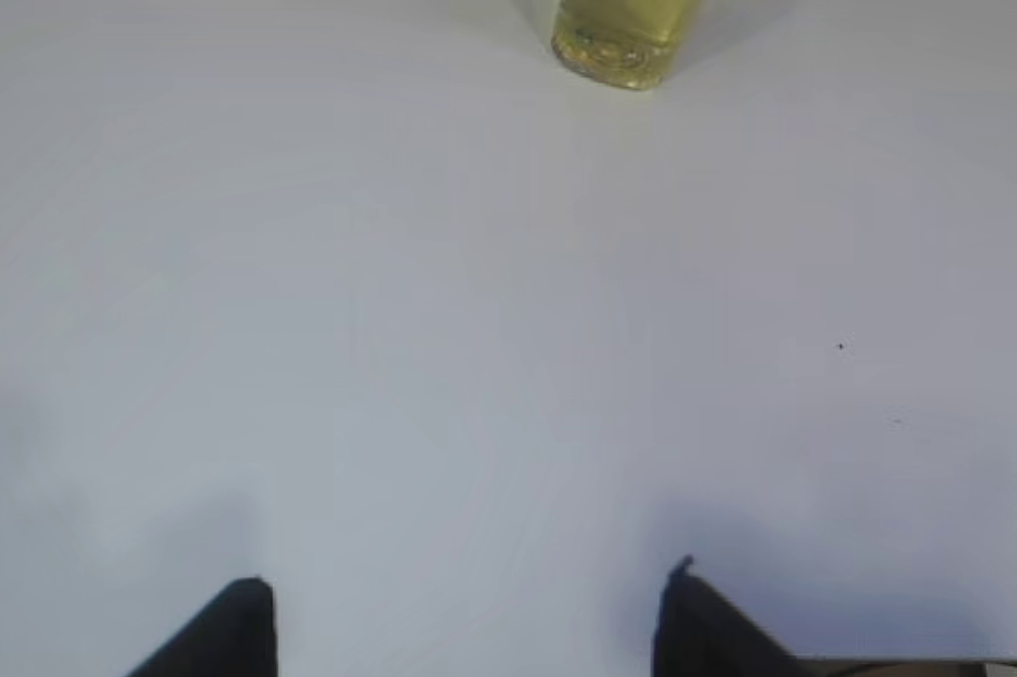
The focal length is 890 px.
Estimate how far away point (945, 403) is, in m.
0.401
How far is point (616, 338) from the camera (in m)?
0.393
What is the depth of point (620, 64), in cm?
42.7
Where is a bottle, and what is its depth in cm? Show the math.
Pixel: (620, 44)
Endpoints: (553, 45), (680, 45)
Size in pixels = 680 - 553 = 127 px
Physical size ~ 5.9 cm
Depth = focal length * physical size / size in pixels = 890 * 5.9 / 127 = 41.3 cm
